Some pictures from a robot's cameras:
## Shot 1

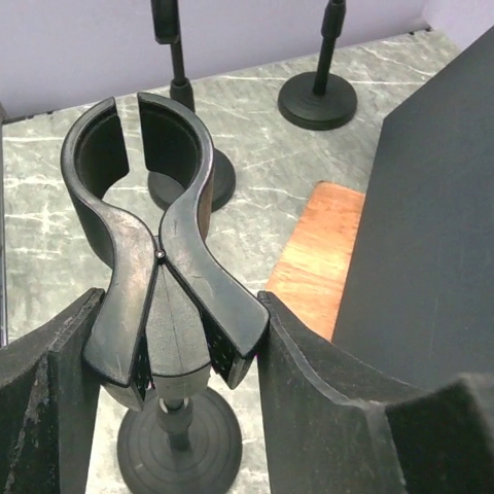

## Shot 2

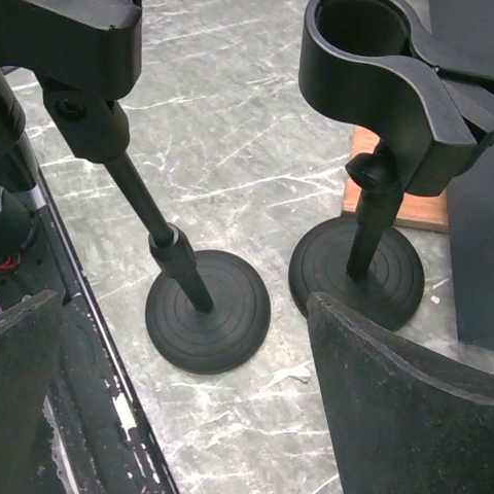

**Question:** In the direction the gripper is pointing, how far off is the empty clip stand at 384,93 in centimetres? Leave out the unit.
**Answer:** 8.6

